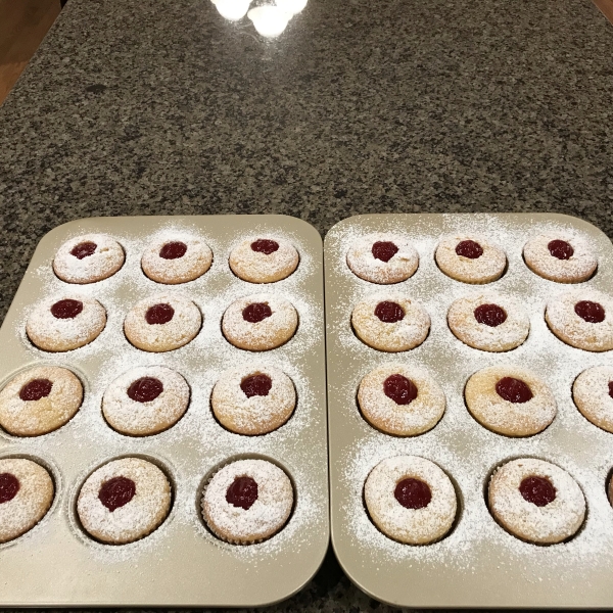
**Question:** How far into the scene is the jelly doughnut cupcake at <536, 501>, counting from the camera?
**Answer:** 59.3 cm

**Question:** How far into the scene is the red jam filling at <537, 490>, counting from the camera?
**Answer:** 59.6 cm

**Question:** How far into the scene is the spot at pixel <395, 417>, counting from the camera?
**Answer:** 63.4 cm

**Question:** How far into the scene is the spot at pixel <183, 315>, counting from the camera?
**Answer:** 70.0 cm

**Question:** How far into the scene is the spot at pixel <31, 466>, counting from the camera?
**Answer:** 61.1 cm

